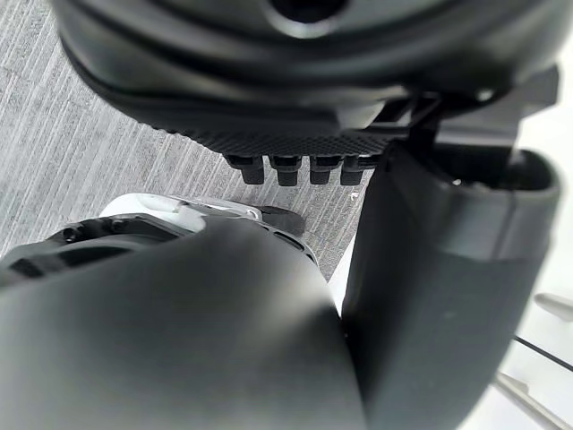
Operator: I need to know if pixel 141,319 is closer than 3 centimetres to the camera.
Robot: no
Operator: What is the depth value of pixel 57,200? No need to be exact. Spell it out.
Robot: fifty-seven centimetres
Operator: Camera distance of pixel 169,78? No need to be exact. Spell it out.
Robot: five centimetres
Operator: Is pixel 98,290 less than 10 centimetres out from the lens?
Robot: yes
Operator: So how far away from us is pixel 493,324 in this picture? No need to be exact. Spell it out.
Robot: five centimetres
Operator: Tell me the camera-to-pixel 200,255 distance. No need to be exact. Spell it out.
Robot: eight centimetres
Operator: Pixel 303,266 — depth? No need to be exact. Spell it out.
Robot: ten centimetres
